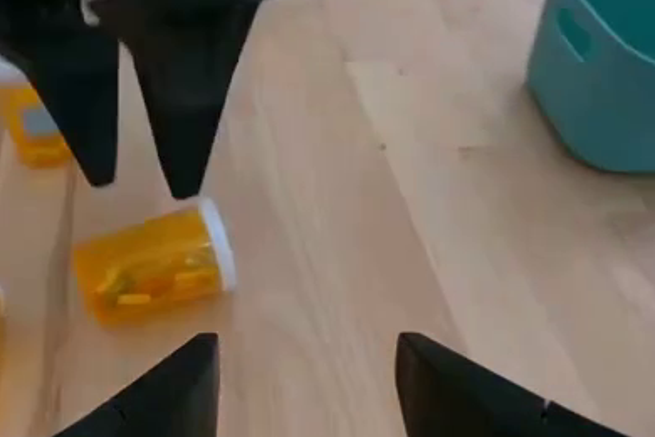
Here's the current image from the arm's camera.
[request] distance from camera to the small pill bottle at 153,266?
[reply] 24.6 centimeters
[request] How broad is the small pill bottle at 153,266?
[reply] 4.2 centimeters
